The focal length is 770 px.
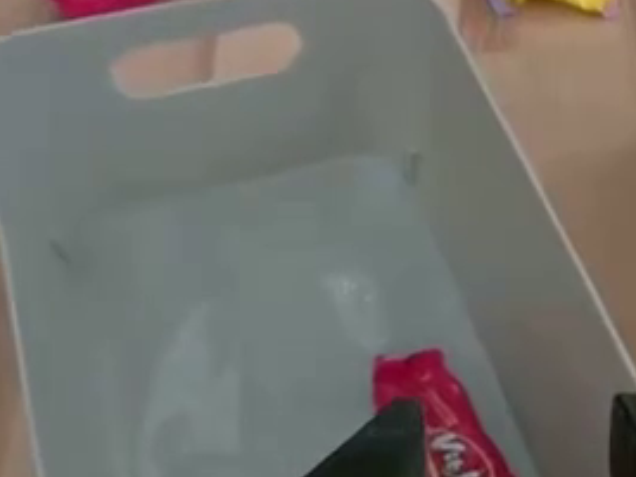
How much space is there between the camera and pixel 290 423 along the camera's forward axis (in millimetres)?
247

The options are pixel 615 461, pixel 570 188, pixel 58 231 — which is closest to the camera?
pixel 615 461

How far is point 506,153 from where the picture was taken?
20.8cm

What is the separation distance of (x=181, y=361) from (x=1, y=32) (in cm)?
16.8

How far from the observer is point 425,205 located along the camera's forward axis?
11.08 inches

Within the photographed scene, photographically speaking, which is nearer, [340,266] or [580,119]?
[340,266]

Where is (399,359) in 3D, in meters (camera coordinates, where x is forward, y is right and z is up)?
(0.255, 0.028, -0.040)

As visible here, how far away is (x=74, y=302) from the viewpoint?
0.879 ft

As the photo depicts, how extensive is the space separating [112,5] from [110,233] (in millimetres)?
104

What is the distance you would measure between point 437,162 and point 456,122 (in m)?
0.026

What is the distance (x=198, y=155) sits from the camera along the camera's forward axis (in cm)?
28.0

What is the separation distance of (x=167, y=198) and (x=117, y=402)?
0.076 meters

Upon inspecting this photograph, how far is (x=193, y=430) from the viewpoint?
0.247 metres

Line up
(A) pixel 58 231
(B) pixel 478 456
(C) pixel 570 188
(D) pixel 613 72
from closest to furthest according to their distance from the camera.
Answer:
(B) pixel 478 456 → (A) pixel 58 231 → (C) pixel 570 188 → (D) pixel 613 72

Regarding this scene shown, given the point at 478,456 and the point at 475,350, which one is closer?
the point at 478,456

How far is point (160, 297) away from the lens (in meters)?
0.273

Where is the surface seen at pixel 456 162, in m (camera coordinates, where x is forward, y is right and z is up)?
(0.245, 0.044, 0.024)

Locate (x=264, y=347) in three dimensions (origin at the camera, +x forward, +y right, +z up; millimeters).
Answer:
(261, -16, -36)

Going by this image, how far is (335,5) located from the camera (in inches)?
9.67

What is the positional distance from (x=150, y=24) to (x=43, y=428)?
4.51 inches

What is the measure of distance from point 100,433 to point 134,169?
0.087 metres

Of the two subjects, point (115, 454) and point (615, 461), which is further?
point (115, 454)

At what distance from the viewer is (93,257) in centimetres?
28.0
